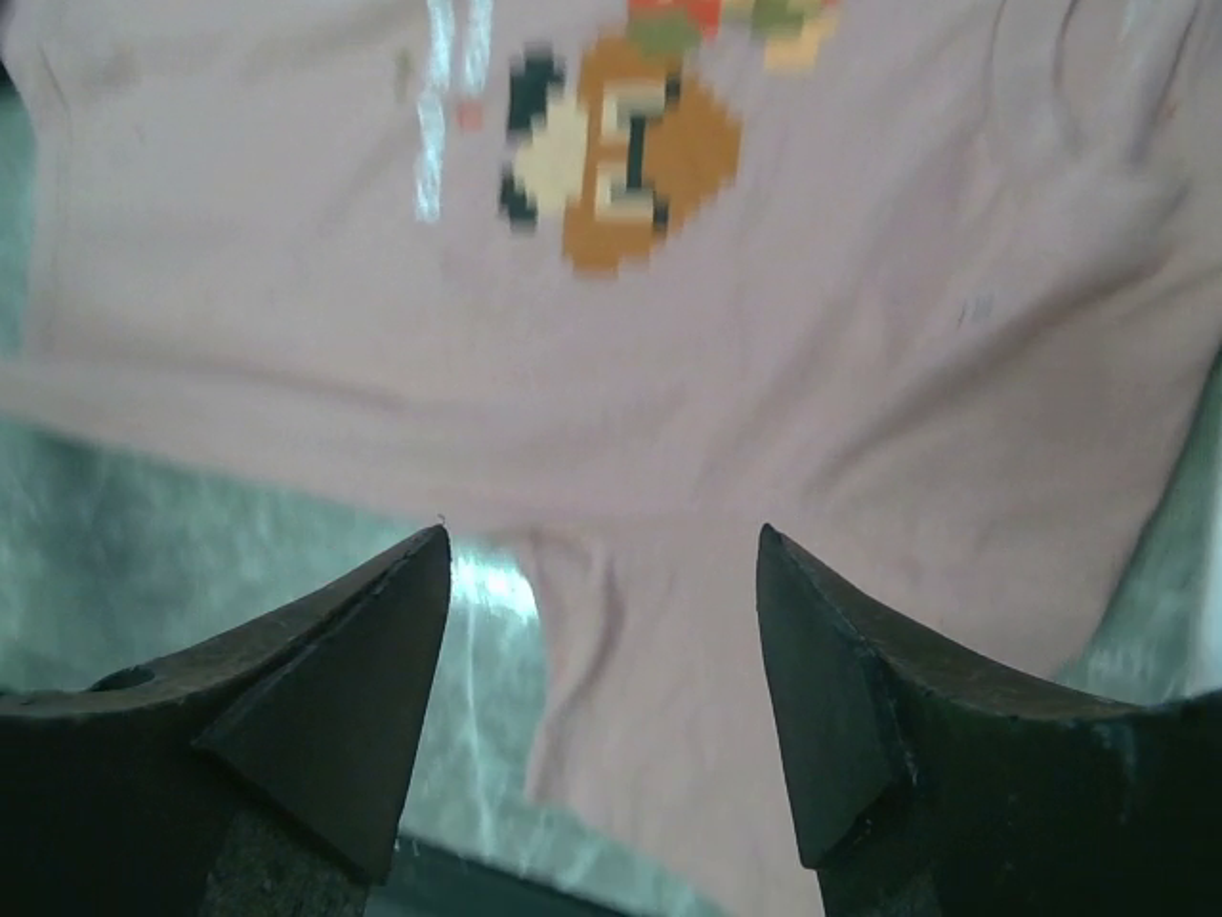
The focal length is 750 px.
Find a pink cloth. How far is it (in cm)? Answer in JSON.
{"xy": [854, 277], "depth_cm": 29.7}
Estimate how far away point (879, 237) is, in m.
0.294
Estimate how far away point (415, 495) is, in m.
0.370
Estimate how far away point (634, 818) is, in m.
0.332
